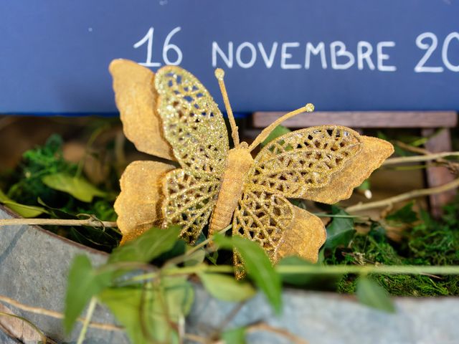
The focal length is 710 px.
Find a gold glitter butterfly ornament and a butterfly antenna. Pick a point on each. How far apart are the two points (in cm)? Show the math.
Gold glitter butterfly ornament: at (228, 171), depth ≈ 26.5 cm
Butterfly antenna: at (227, 105), depth ≈ 26.0 cm
Offset in the image plane ≈ 2.4 cm
Depth offset = 26.5 − 26.0 = 0.5 cm
Total distance = √(offset in the image plane² + depth offset²) = √(2.4² + 0.5²) = 2.5 cm
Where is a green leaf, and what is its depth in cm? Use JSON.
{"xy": [256, 266], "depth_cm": 21.5}
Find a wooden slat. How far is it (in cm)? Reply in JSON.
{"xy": [363, 118], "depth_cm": 34.3}
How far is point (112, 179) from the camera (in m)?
0.415
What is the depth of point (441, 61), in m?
0.344
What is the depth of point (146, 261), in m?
0.225
